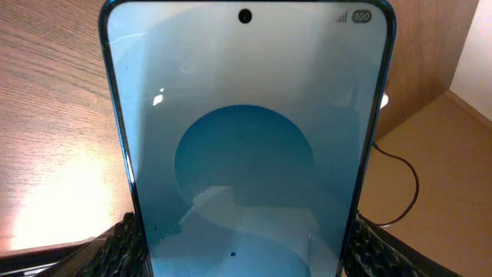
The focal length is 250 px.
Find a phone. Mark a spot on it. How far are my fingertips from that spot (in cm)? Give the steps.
Where the fingertips would meet: pixel (243, 227), depth ≈ 9.5 cm
Phone: pixel (248, 79), depth ≈ 6.7 cm
Forward = object depth − fingertip depth = 6.7 − 9.5 = -2.8 cm
Right of the fingertips ≈ 0.2 cm
Down from the fingertips ≈ -5.0 cm
Straight-line distance = √(forward² + right² + down²) = √((-2.8)² + 0.2² + (-5.0)²) = 5.7 cm
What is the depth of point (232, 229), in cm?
8.6
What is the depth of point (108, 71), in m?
0.07
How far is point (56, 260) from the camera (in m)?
0.39
